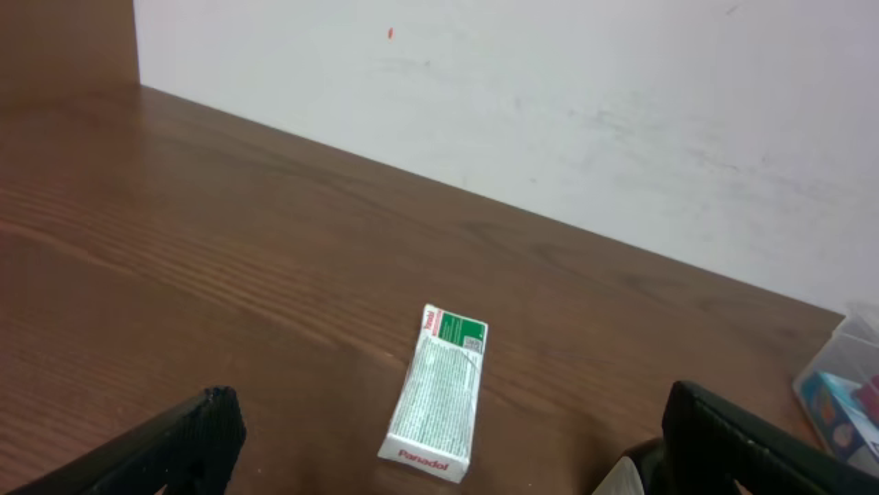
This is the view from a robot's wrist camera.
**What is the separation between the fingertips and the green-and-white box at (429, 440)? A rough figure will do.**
Approximately 17 cm.

